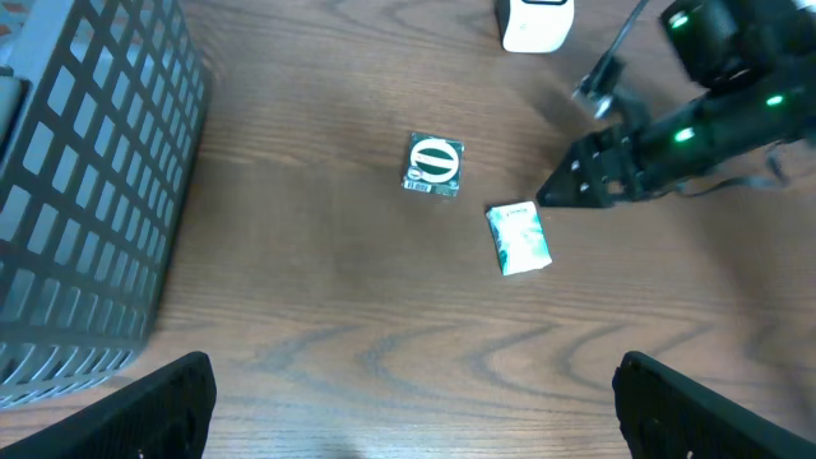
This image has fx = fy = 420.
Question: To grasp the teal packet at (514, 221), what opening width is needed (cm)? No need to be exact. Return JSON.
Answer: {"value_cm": 6}

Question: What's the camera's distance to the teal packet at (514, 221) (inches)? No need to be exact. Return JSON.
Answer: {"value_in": 19}

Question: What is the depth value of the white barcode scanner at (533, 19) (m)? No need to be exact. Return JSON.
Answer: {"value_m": 0.54}

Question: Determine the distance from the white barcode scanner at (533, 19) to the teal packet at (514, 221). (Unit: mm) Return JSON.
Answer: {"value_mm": 276}

